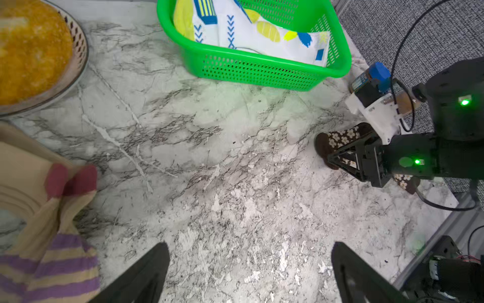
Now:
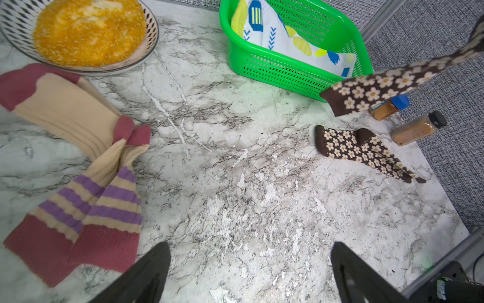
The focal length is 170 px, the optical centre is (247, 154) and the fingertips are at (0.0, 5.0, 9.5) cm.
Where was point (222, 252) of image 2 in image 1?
[202, 290]
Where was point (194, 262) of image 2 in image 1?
out of view
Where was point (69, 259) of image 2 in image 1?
out of view
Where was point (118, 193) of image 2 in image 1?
[57, 266]
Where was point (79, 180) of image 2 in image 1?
[5, 261]
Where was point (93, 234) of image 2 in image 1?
out of view
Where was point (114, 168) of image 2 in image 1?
[51, 232]
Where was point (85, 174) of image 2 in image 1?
[10, 253]
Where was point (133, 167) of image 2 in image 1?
[83, 218]
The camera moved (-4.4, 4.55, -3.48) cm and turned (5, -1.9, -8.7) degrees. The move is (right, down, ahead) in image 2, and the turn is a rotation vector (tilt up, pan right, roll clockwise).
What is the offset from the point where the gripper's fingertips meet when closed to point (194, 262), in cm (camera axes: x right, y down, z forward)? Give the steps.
In image 1: out of view, so can't triangulate
Estimated depth ≈ 23.8 cm
Right of the camera ≈ -7.5 cm
Down from the camera ≈ 14.3 cm
From the fingertips = (right, down, depth) − fingertips = (-7.5, 14.3, 23.8) − (0.0, 5.0, 9.5) = (-7.5, 9.3, 14.3) cm
Between the fingers? no
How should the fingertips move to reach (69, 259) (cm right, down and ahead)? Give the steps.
In image 1: out of view, so can't triangulate
Estimated depth ≈ 17.5 cm
Right of the camera ≈ -18.5 cm
Down from the camera ≈ 10.1 cm
From the fingertips = (right, down, depth) − fingertips = (-18.5, 10.1, 17.5) − (0.0, 5.0, 9.5) = (-18.5, 5.1, 8.0) cm
Between the fingers? no
